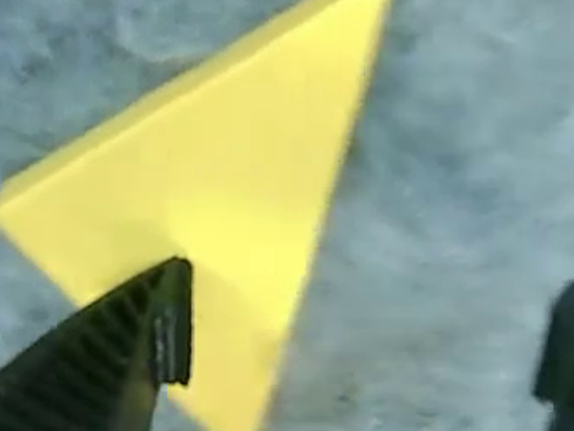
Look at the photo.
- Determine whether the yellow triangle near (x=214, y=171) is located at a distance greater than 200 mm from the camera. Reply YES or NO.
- NO
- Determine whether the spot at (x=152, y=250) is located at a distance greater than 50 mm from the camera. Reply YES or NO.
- YES
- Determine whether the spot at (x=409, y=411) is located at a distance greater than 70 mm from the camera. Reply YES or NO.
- YES
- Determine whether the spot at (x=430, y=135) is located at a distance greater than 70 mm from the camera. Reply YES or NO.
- YES
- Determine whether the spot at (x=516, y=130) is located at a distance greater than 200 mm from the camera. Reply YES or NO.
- NO
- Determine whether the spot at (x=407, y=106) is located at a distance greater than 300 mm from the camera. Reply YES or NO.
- NO
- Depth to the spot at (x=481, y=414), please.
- 156 mm
